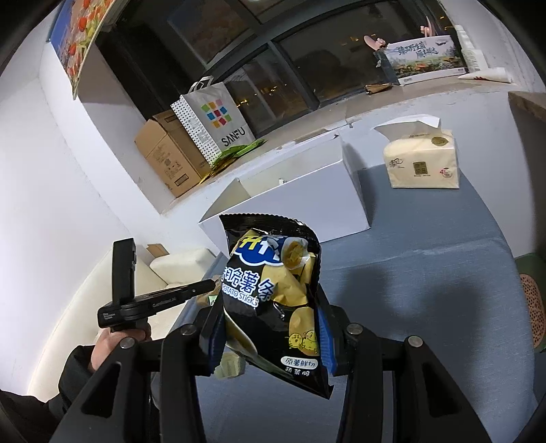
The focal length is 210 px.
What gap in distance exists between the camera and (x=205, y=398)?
211 mm

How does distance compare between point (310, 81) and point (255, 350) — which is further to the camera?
point (310, 81)

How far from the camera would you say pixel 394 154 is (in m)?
0.282

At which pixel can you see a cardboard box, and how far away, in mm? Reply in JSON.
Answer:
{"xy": [167, 153], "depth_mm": 828}

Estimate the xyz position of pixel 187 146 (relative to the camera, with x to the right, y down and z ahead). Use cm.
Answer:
(-36.5, -40.2, 83.6)

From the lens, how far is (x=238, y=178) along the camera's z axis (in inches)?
21.06

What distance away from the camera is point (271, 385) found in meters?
0.193

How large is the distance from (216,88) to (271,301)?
44.41 inches

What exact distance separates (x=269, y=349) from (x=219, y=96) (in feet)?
3.683

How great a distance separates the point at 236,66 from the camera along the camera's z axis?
802 millimetres

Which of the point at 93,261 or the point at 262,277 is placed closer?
the point at 262,277

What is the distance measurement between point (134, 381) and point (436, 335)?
0.746 ft

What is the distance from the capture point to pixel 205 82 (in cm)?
78.0

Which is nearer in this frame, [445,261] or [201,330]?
[201,330]

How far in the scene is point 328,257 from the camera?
30.6 centimetres

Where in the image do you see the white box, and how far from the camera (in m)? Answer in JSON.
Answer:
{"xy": [289, 194], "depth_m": 0.296}

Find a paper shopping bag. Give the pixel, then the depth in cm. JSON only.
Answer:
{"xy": [211, 119], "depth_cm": 84.7}

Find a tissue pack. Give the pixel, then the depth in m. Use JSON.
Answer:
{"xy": [421, 159], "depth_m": 0.249}

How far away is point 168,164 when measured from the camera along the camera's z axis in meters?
0.867

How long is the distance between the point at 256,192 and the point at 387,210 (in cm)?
33.8

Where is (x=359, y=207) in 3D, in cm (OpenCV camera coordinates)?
(13.0, -4.1, 28.0)
